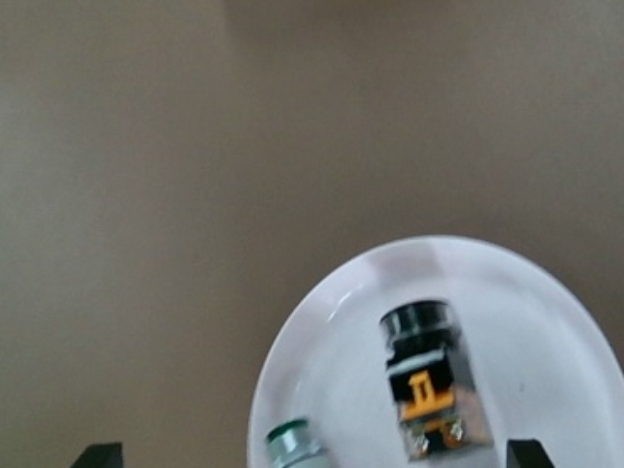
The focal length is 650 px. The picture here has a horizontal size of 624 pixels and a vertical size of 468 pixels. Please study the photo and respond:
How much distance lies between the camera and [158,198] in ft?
1.502

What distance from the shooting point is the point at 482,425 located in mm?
289

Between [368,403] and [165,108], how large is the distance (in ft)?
0.899

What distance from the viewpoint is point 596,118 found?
1.005ft

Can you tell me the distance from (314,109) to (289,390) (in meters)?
0.171

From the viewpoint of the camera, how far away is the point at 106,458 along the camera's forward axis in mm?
144

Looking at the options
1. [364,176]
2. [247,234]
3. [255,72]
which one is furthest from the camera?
[255,72]

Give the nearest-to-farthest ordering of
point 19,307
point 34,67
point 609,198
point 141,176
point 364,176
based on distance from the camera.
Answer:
point 609,198 < point 364,176 < point 141,176 < point 19,307 < point 34,67

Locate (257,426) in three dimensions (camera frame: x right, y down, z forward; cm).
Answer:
(-2.8, 10.0, 34.4)

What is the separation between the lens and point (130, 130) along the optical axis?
0.498 metres

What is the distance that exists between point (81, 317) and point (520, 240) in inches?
12.15

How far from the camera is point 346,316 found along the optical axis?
34.1cm

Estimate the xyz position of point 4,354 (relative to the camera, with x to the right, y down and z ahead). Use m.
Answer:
(-0.227, 0.089, 0.499)

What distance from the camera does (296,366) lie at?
349 millimetres

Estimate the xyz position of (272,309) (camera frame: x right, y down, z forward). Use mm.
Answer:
(-22, 43, 378)

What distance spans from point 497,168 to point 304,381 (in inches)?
5.91

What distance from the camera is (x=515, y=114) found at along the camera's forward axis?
0.330 meters

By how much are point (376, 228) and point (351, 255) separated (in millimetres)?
20

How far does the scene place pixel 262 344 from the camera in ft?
1.232

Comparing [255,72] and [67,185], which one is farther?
[67,185]

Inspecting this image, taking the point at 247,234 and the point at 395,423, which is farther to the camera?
the point at 247,234

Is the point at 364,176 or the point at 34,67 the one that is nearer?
the point at 364,176

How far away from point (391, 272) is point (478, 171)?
7.0 centimetres
